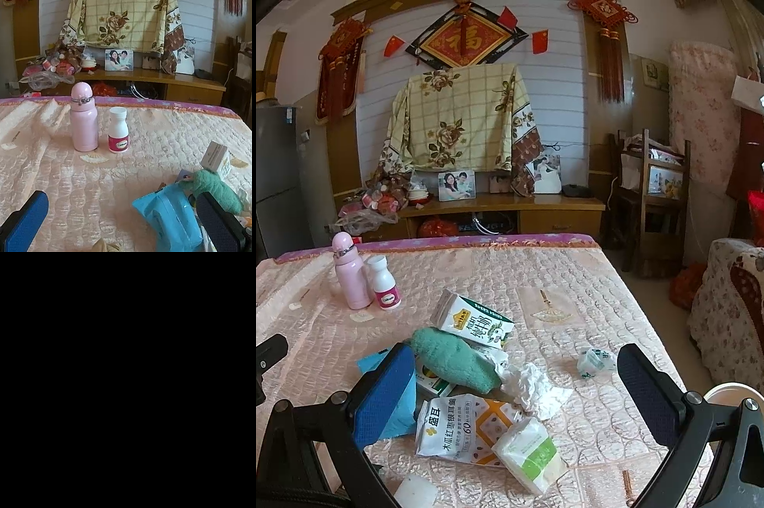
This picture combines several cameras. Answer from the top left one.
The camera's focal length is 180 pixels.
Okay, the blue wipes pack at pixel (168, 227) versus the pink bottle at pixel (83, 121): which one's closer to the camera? blue wipes pack
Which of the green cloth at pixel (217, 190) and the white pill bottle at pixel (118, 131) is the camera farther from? white pill bottle
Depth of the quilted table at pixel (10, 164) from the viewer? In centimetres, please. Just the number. 37.6
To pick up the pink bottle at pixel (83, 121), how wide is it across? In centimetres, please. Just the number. 6.4
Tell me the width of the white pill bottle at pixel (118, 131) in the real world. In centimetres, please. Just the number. 4.7
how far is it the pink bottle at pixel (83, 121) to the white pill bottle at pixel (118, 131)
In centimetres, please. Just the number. 8.2
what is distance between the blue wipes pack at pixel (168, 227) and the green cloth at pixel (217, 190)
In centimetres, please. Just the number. 9.7
